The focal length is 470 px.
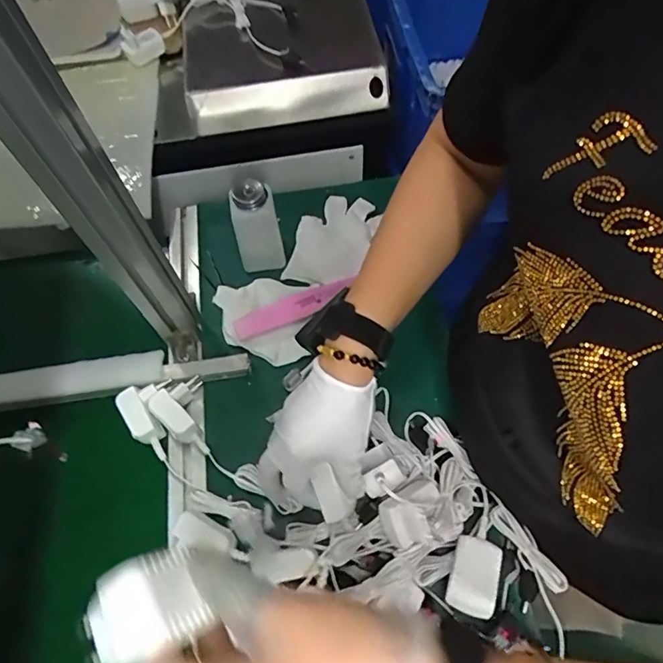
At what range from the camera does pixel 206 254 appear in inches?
25.29

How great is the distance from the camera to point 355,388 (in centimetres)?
38.2

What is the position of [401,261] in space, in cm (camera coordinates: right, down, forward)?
(6.0, -6.0, 40.6)

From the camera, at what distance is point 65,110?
1.248 feet

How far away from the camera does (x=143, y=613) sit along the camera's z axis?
0.22 metres

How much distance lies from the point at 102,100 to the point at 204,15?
0.702ft

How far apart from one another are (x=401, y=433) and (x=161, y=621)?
344mm

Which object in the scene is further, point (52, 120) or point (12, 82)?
point (52, 120)

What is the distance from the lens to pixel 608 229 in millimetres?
207

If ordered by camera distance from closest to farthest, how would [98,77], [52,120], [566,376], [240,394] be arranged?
[566,376] → [52,120] → [240,394] → [98,77]

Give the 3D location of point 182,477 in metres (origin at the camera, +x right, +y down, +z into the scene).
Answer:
(-0.158, 0.155, 0.507)

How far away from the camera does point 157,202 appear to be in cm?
73.5

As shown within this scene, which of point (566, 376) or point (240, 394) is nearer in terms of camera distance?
point (566, 376)

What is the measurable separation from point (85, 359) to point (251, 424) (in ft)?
0.71

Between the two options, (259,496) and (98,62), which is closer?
(259,496)

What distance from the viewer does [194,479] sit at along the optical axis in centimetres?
51.1

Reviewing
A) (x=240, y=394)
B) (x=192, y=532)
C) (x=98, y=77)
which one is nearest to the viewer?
(x=192, y=532)

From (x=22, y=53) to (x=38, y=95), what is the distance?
59 millimetres

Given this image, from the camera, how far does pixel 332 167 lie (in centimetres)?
77.6

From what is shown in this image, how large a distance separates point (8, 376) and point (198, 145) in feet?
1.28

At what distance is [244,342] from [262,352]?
0.078 ft

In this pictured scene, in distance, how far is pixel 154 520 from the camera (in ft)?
1.78

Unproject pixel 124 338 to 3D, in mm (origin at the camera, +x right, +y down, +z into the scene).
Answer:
(-257, 8, 590)
